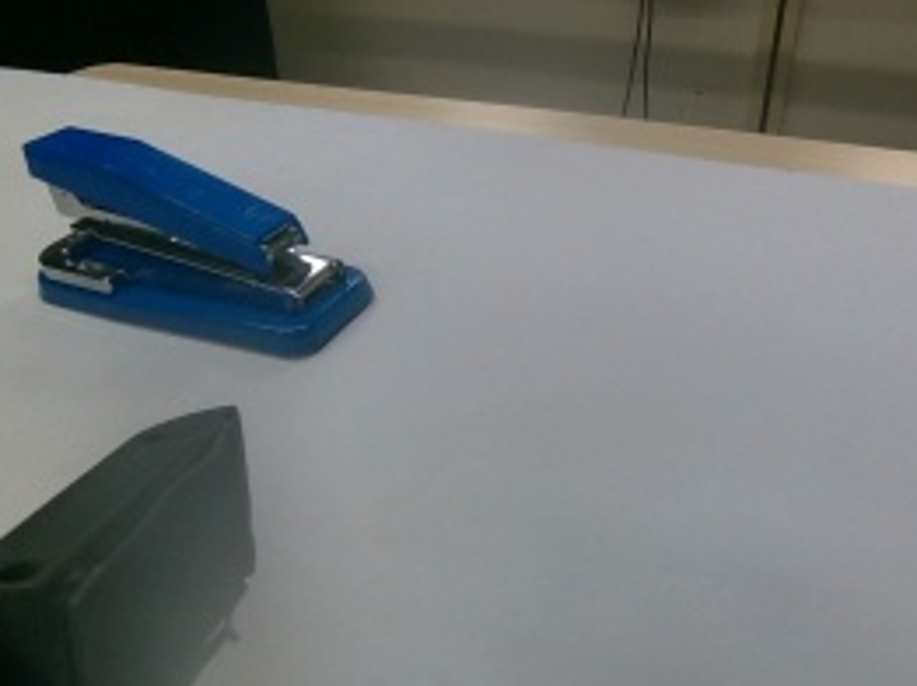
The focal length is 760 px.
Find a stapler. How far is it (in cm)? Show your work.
Position in the image: (180, 257)
Opposite edges: (175, 329), (209, 175)
Size in the image = √((209 − 175)² + (329 − 175)²) = 158 px
Real size ≈ 5.6 cm
Depth = focal length × real size ÷ size in the image = 760 × 5.6 ÷ 158 = 26.9 cm
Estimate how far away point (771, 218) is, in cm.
32.9
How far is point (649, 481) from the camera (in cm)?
21.0
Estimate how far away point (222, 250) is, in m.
0.263
